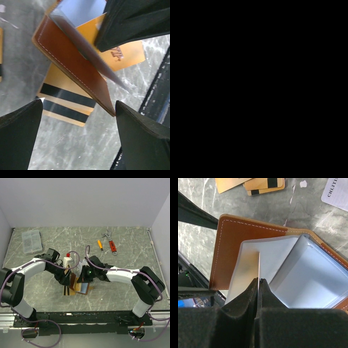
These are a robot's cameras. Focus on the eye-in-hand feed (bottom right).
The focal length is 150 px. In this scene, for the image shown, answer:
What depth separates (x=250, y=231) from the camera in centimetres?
13.1

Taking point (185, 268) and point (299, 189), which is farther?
point (185, 268)

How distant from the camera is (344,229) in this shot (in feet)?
0.415

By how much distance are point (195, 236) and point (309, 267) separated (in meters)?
0.278

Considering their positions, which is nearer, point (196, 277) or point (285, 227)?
point (285, 227)

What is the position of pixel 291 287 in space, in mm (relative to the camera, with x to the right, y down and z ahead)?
(32, 28, 172)

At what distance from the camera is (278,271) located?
0.565ft

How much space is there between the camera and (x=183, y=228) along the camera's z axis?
37.0cm

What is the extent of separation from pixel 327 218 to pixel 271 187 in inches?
2.56

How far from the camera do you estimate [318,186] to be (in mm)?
128

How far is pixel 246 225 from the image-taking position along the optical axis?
0.126m

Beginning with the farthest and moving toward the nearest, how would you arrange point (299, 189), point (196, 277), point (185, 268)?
point (185, 268) → point (196, 277) → point (299, 189)

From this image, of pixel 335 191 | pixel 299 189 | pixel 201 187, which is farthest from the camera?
pixel 201 187

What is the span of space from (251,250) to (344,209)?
0.275 feet

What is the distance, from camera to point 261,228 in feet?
0.429

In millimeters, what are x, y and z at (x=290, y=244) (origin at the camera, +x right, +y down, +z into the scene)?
(26, -18, 147)

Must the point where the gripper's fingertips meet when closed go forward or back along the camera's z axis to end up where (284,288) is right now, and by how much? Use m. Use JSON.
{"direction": "forward", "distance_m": 0.028}

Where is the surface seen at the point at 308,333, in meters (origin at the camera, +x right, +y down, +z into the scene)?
(0.009, 0.014, 0.030)

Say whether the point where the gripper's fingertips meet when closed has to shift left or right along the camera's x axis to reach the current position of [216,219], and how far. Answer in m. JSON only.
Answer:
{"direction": "left", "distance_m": 0.047}

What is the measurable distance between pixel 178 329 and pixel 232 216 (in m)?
0.101

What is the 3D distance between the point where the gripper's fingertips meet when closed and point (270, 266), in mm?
21

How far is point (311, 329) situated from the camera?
0.030 metres

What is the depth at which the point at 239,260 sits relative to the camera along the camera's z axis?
0.148 meters

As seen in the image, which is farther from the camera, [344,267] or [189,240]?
[189,240]

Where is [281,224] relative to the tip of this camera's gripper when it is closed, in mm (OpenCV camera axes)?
(24, -60, 20)

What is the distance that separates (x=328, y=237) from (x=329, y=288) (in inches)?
1.93
